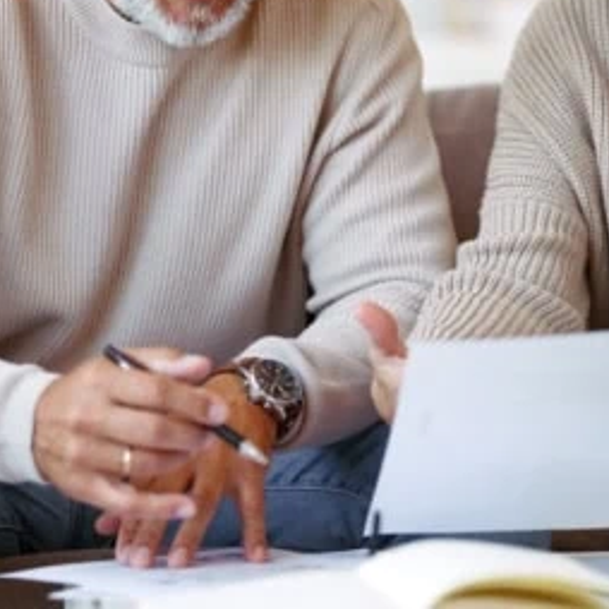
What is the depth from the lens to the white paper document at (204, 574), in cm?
192.3
